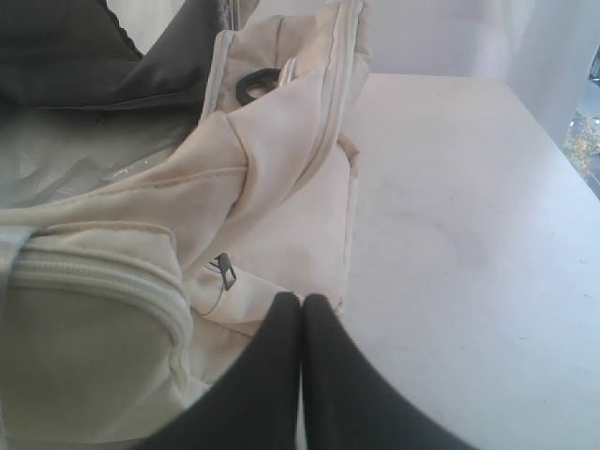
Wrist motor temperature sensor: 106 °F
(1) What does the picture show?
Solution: A cream fabric item, possibly a bag, with a zipper pull and dark material behind it lies on a pale flat surface, with a dark gripper in the foreground.
(2) quick q: point (236,105) farther from cam than the point at (273,207)? True or false?
Solution: True
(3) How far back from the lens is point (365,93) (metres)? A rough figure will do. Just the number.
Solution: 0.61
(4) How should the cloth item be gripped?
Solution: Pinch a fabric fold gently, avoiding the zipper.
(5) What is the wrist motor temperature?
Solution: 106 °F
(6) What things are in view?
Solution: Cream fabric item, zipper pull, dark material, black ring-like piece, pale surface, dark gripper.
